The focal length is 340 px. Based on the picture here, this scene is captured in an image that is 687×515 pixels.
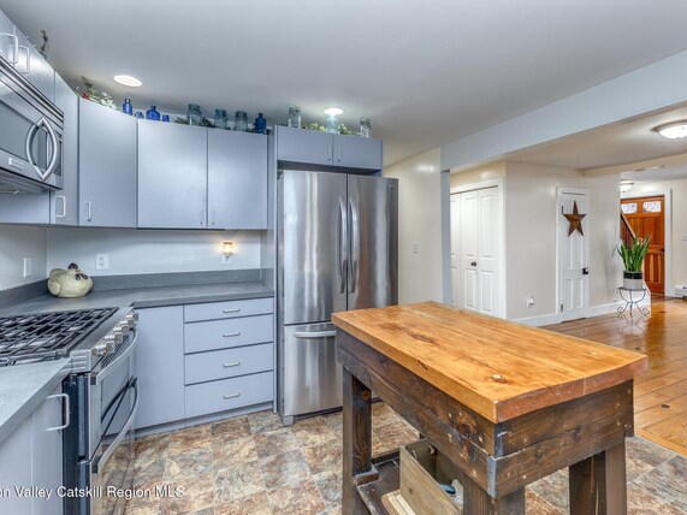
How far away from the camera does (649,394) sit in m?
2.74

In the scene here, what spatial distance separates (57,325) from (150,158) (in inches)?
51.2

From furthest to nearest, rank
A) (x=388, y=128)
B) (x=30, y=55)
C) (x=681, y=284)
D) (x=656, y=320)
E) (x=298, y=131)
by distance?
(x=681, y=284) → (x=656, y=320) → (x=388, y=128) → (x=298, y=131) → (x=30, y=55)

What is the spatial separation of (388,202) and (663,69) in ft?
6.02

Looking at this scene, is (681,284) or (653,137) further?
(681,284)

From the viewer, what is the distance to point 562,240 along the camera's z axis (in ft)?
16.4

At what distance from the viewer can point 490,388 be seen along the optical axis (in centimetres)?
74

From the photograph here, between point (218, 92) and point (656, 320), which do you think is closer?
point (218, 92)

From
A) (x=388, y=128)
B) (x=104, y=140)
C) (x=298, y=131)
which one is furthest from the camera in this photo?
(x=388, y=128)

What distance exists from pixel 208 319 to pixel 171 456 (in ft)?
2.74

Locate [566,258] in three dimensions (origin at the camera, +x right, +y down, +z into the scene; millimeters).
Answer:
(3300, 8, 5053)

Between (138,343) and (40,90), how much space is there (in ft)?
4.78

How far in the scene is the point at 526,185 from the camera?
470 centimetres

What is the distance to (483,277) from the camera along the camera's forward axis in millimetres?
4899

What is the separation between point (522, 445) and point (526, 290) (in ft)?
14.7

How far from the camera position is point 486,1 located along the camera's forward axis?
155 cm

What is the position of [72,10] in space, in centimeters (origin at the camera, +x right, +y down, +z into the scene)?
(-126, -115, 159)

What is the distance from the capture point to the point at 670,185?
6.80 metres

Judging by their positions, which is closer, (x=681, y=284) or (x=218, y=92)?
(x=218, y=92)

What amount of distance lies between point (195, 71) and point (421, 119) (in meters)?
1.85

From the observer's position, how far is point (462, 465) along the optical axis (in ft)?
2.60

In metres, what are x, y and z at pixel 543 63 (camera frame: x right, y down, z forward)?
(1.22, -1.19, 2.09)

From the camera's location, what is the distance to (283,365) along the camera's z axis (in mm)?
2456
